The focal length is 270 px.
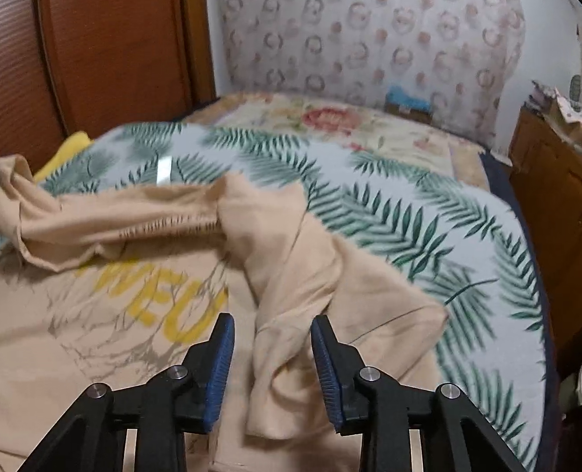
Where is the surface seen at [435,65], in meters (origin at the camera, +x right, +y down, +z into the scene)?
(1.006, -1.178, 1.428)

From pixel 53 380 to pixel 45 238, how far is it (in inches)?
4.80

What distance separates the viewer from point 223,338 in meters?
0.096

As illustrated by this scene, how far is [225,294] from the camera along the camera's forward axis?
172mm

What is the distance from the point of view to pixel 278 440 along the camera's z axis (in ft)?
0.324

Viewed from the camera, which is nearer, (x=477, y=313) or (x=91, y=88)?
(x=477, y=313)

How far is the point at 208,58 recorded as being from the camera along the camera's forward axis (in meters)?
1.801

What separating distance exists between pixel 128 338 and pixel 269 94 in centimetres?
147.2

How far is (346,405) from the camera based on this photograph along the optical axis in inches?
2.54

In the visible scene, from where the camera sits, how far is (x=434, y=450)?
0.050 metres

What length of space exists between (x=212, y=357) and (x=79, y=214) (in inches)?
7.20

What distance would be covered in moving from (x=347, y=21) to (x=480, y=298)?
6.648 feet

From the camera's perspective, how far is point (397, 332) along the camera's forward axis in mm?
122

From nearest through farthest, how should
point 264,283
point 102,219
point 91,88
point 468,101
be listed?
1. point 264,283
2. point 102,219
3. point 91,88
4. point 468,101

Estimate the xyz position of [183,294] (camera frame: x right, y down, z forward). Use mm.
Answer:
(-72, 39, 171)

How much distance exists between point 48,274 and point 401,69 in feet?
6.846

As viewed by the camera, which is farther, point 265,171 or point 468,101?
point 468,101

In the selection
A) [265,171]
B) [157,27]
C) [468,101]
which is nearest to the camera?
[265,171]

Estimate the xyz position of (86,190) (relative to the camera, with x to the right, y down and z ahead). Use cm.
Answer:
(-26.0, -6.3, 27.7)

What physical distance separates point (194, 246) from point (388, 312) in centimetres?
14.7

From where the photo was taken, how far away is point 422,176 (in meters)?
0.288

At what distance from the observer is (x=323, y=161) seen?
30.2 centimetres

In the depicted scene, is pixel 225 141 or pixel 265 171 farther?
pixel 225 141
